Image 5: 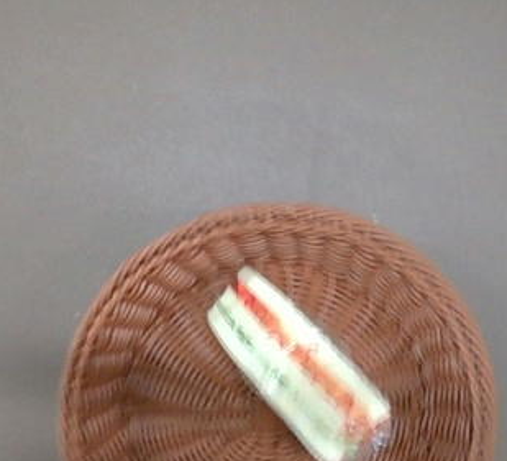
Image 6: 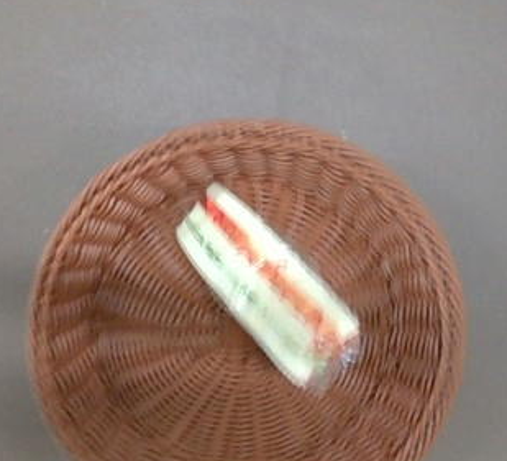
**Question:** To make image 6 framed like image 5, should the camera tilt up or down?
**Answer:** Up

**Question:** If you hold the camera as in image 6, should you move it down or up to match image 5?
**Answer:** Up

